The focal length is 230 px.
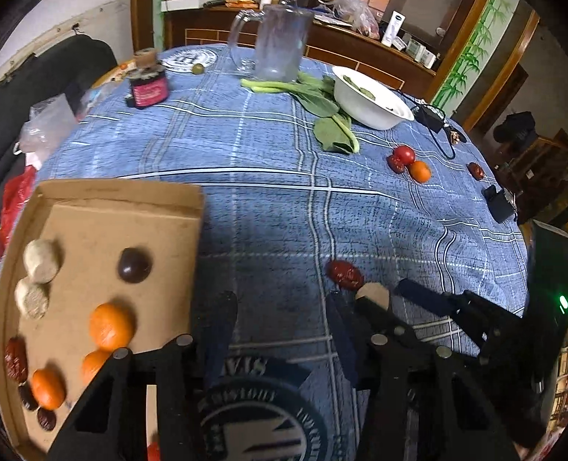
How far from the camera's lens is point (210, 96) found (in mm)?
276

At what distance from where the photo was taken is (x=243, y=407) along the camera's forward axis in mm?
120

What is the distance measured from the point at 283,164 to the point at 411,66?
84.0cm

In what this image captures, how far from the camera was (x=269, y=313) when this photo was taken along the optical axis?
0.158m

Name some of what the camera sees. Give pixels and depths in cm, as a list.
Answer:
- cardboard tray (99,194): 14.9 cm
- dark round fruit (135,264): 13.4 cm

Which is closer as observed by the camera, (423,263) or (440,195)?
(423,263)

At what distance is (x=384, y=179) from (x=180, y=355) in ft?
0.891

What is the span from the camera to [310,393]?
134 millimetres

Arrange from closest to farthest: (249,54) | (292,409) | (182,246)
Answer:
(292,409) < (182,246) < (249,54)

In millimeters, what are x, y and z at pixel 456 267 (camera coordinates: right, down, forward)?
(215, 45, 219)

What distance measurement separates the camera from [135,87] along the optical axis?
0.213m

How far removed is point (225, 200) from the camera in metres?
0.197

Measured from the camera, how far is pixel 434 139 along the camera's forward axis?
33.8cm

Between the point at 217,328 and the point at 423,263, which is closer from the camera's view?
the point at 217,328

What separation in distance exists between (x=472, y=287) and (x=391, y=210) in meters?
0.171

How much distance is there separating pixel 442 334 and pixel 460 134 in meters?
0.542

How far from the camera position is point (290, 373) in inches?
5.49

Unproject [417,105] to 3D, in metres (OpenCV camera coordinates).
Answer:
(0.324, -0.305, 0.417)
